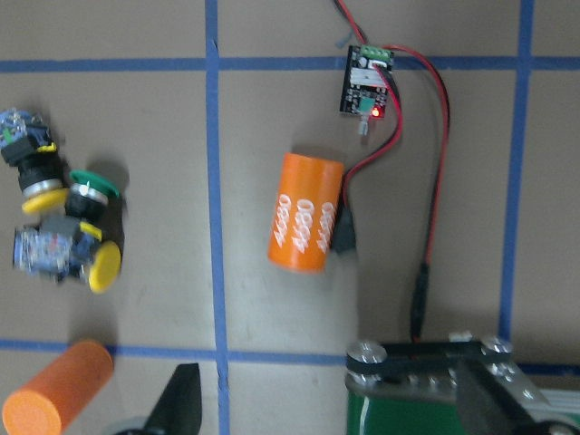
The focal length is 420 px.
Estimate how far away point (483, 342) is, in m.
0.317
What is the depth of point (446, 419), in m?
0.284
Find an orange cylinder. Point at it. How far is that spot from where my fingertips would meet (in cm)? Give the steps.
Where the fingertips would meet: at (325, 369), depth ≈ 16.0 cm
Orange cylinder: at (309, 189), depth ≈ 30.8 cm
Forward = object depth - fingertip depth = 30.8 - 16.0 = 14.8 cm
Right of the fingertips ≈ 0.0 cm
Down from the fingertips ≈ -7.9 cm
Distance = sqrt(forward^2 + right^2 + down^2) = sqrt(14.8^2 + 0.0^2 + (-7.9)^2) = 16.8 cm
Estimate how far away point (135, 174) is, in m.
0.353
